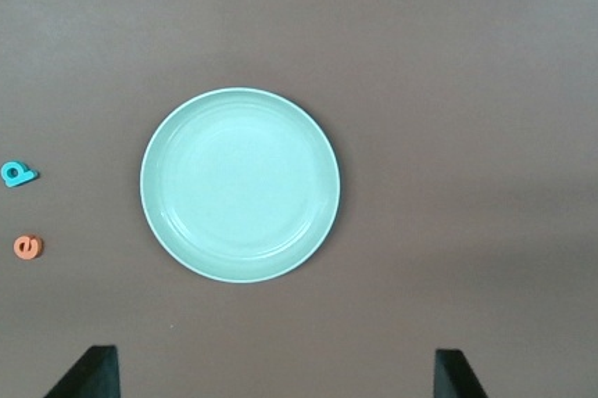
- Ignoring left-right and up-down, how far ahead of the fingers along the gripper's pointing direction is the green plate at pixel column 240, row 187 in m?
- approx. 0.396m
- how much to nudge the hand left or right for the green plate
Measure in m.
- 0.065m to the left
